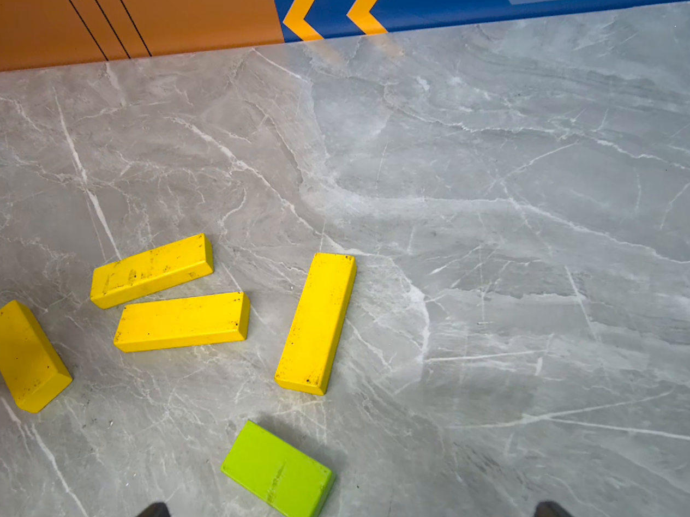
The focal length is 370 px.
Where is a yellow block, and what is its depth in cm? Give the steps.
Location: (306, 362)
Edges: (298, 390), (334, 254)
Apparent span = √((334 - 298)² + (390 - 254)²) = 141 px
Real span ≈ 9.3 cm
Depth = focal length · real span / apparent span = 370 · 9.3 / 141 = 24.4 cm
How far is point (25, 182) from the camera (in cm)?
38.8
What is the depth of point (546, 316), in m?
0.230
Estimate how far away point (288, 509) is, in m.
0.188
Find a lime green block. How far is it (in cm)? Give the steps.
Location: (266, 464)
Edges: (232, 447), (323, 502)
Apparent span = √((323 - 232)² + (502 - 447)²) = 106 px
Real span ≈ 5.9 cm
Depth = focal length · real span / apparent span = 370 · 5.9 / 106 = 20.6 cm
